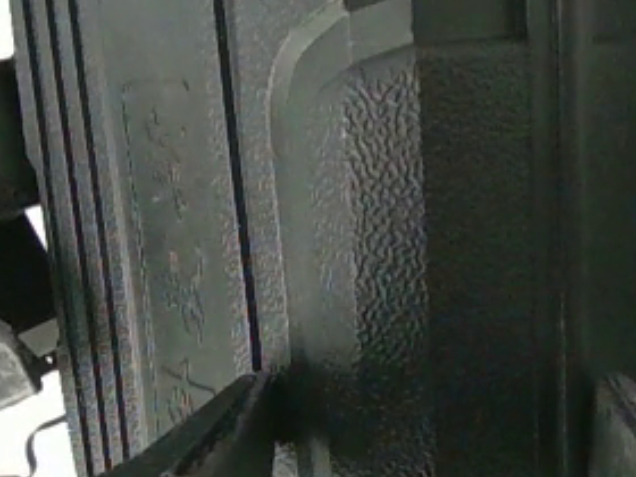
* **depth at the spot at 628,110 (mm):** 140
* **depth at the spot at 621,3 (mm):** 139
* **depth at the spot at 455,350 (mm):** 121
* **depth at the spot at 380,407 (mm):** 125
